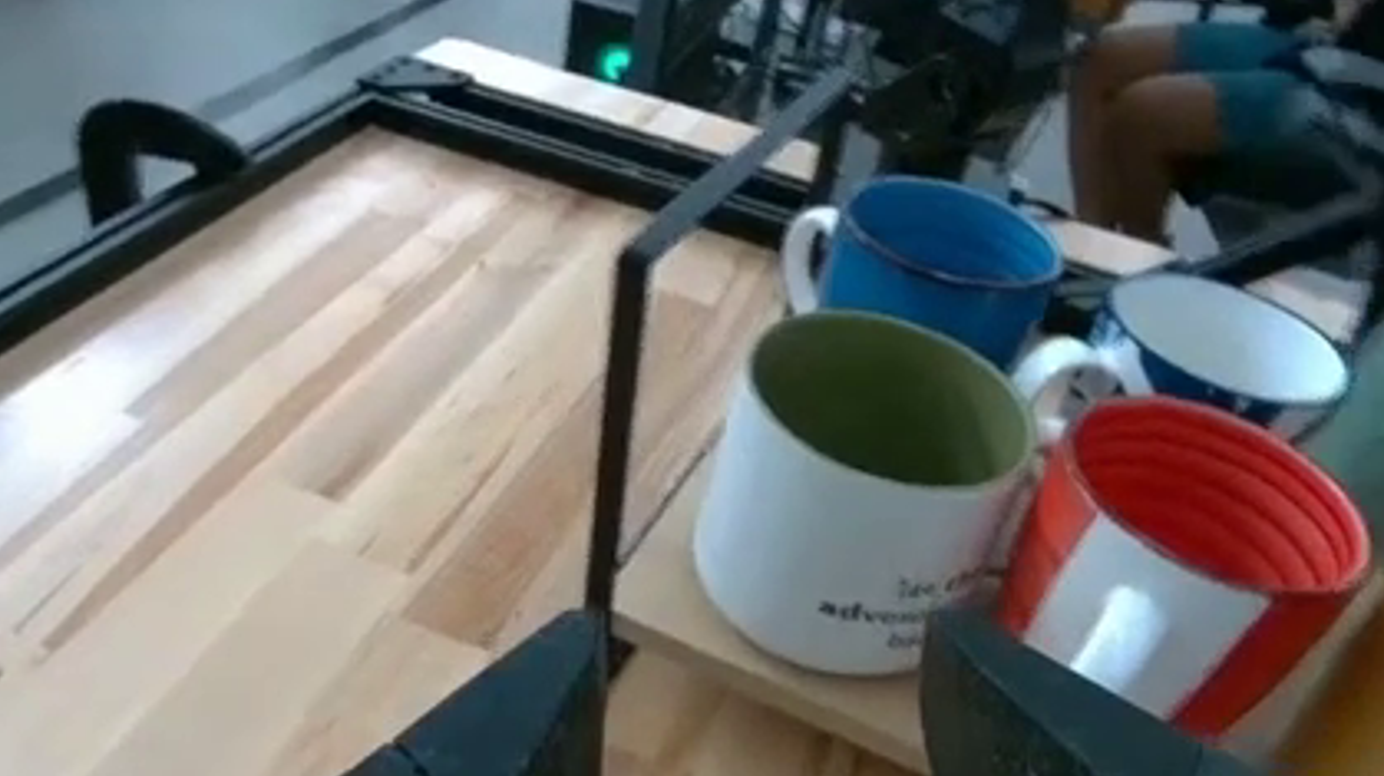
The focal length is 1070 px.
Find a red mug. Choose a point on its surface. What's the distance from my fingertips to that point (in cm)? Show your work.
Where the fingertips would meet: pixel (779, 662), depth ≈ 11.0 cm
Red mug: pixel (1220, 592), depth ≈ 26.9 cm
Forward = object depth - fingertip depth = 26.9 - 11.0 = 15.9 cm
Right of the fingertips ≈ 12.6 cm
Down from the fingertips ≈ 1.1 cm
Total distance = √(forward² + right² + down²) = √(15.9² + 12.6² + 1.1²) = 20.3 cm
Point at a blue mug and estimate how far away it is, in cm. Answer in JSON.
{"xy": [1197, 345], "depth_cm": 36.2}
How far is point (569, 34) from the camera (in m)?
2.179
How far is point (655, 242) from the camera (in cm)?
29.6
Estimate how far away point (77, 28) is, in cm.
291.1
